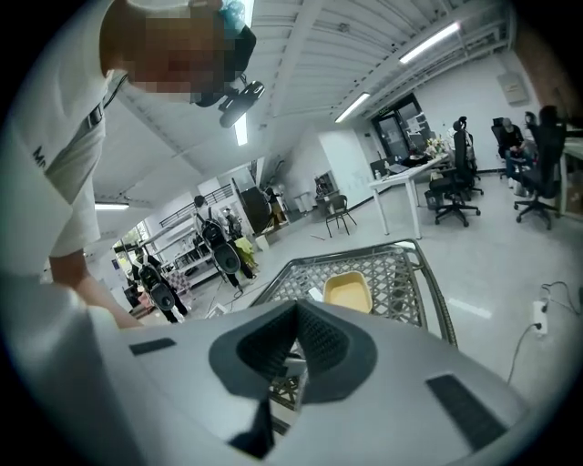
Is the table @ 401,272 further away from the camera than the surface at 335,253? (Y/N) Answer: N
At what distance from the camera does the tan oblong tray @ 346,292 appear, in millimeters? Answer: 373
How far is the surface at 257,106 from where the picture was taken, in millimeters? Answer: 1949
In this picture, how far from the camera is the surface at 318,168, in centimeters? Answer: 398.0
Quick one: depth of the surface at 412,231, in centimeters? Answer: 148.3
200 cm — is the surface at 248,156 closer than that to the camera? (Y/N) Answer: N
